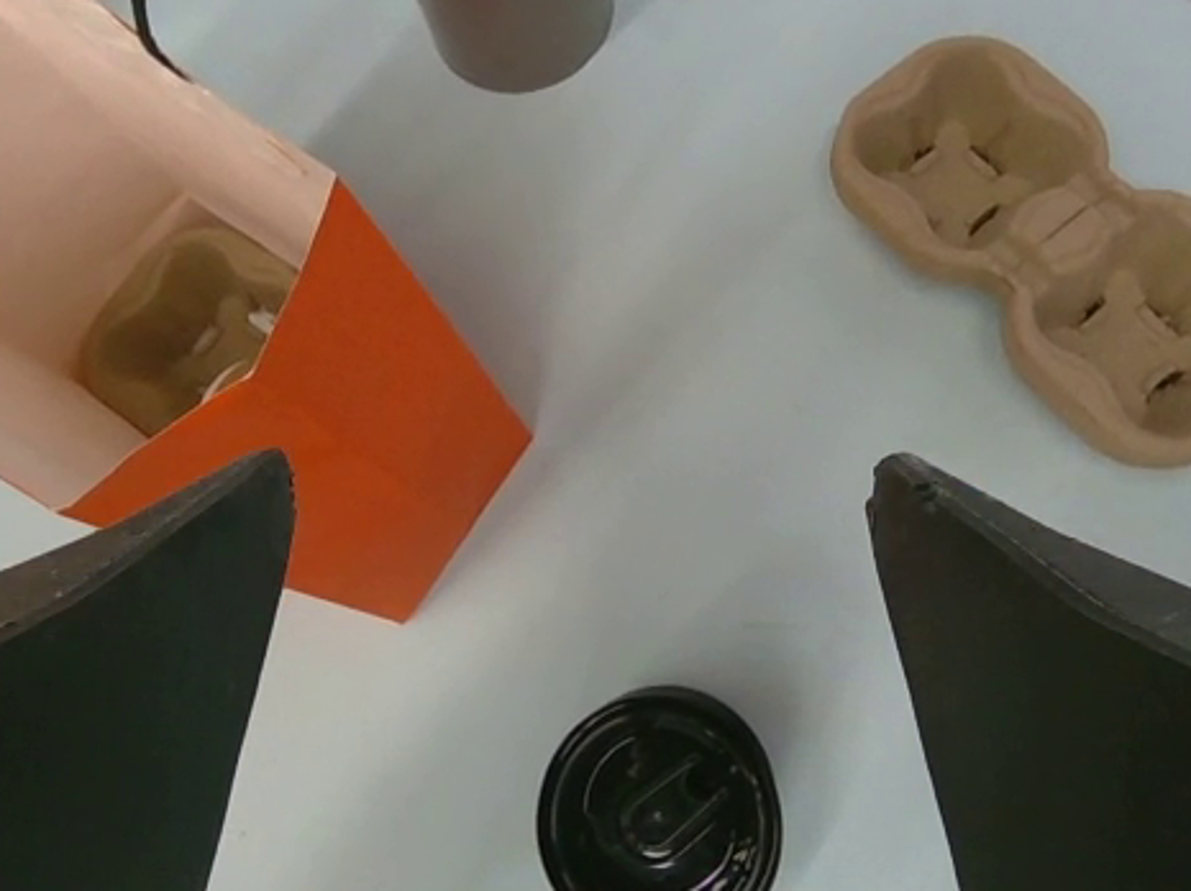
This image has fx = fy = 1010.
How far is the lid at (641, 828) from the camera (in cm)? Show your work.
Physical span ≈ 8.9 cm
Edges: (541, 854), (777, 795)
Span in the image = √((777 − 541)² + (854 − 795)²) = 243 px
Depth = focal length × physical span ÷ span in the image = 1010 × 8.9 ÷ 243 = 37.0 cm
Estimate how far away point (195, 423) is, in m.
0.237
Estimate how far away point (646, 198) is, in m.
0.529
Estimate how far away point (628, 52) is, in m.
0.561
